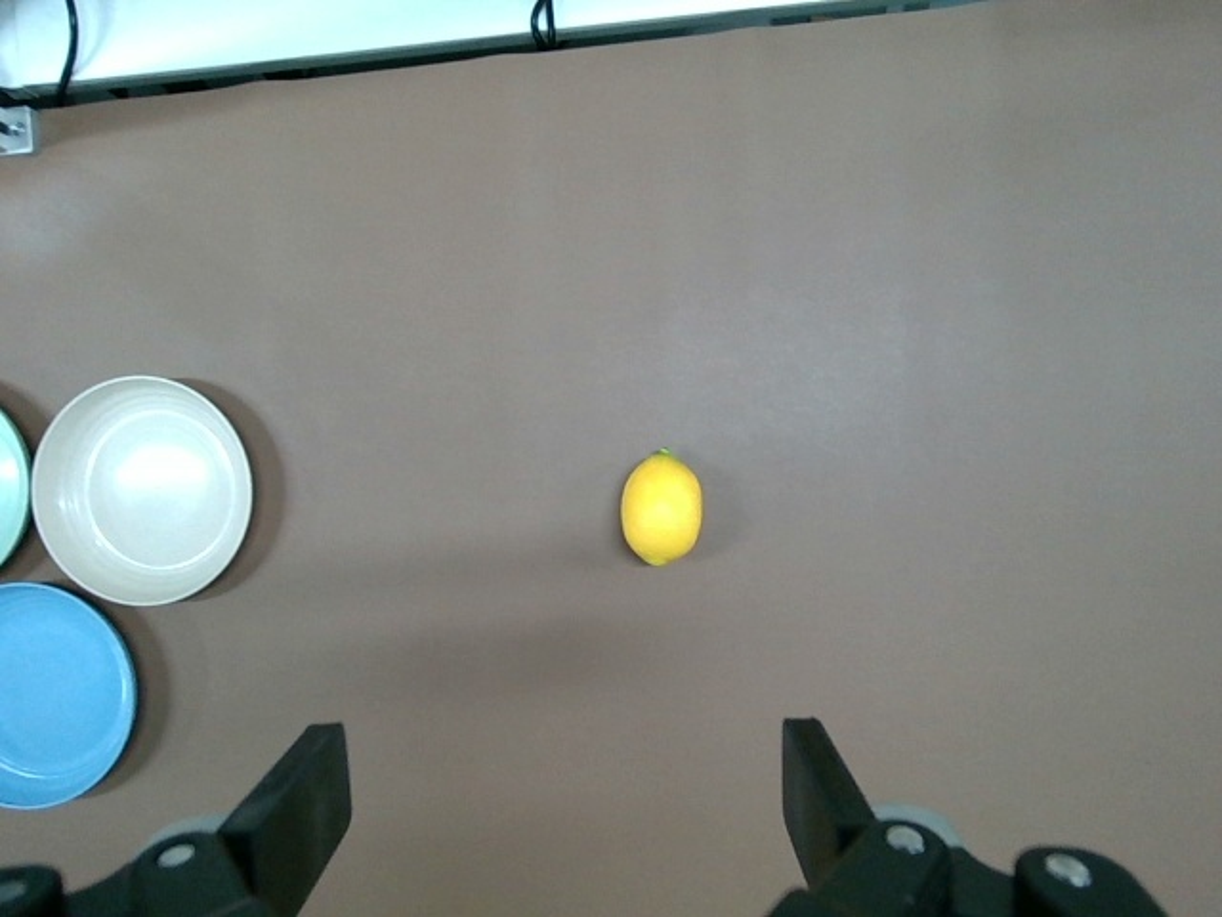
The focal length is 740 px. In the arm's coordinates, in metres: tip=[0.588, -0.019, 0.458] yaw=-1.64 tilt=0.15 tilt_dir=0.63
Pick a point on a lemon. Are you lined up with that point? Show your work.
Lemon: pixel (663, 505)
Where the gripper would land: (648, 537)
Offset right in the image ≈ 0.012 m
Offset up in the image ≈ 0.025 m
Image right, in the arm's axes = (cos(yaw), sin(yaw)) = (cos(-1.64), sin(-1.64)) = (-0.069, -0.998)
Image up, in the arm's axes = (-sin(yaw), cos(yaw)) = (0.998, -0.069)
Move = offset right × image right + offset up × image up = 0.012 × (-0.069, -0.998) + 0.025 × (0.998, -0.069) = (0.024, -0.014) m
New position = tip + move = (0.588, -0.019) + (0.024, -0.014) = (0.612, -0.033) m
Distance to move = √(0.024² + (-0.014)²) = 0.028 m
Lined up (within 0.02 m)? 0.028 ≥ 0.02, so no
